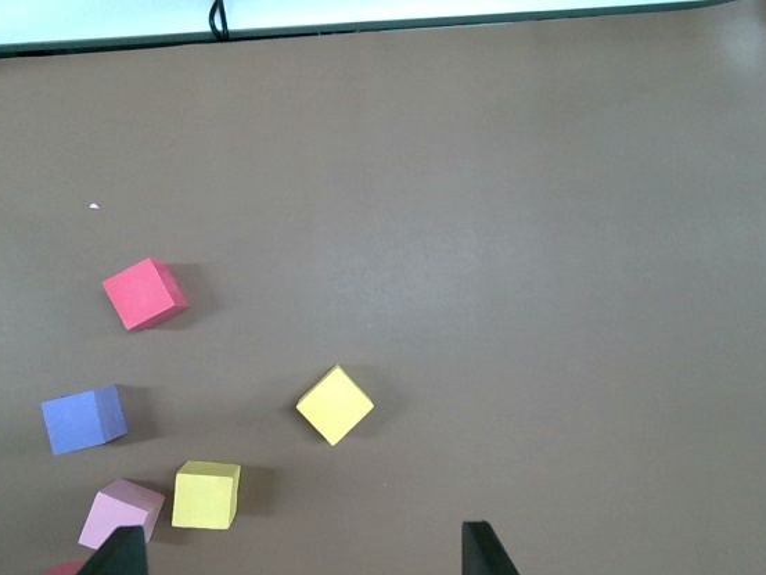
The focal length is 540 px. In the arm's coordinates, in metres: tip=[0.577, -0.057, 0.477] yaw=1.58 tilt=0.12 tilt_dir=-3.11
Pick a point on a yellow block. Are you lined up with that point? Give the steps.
Yellow block: pixel (333, 405)
Spot straight below the gripper: (329, 390)
Offset right in the image ~ 0.004 m
Offset up in the image ~ -0.016 m
Image right, in the arm's axes = (cos(yaw), sin(yaw)) = (cos(1.58), sin(1.58)) = (-0.009, 1.000)
Image up, in the arm's axes = (-sin(yaw), cos(yaw)) = (-1.000, -0.009)
Move = offset right * image right + offset up * image up = 0.004 * (-0.009, 1.000) + (-0.016) * (-1.000, -0.009) = (0.016, 0.004) m
New position = tip + move = (0.577, -0.057) + (0.016, 0.004) = (0.593, -0.053) m
Length of the move = sqrt(0.016**2 + 0.004**2) = 0.016 m
Lined up (within 0.02 m)? 0.016 < 0.02, so yes
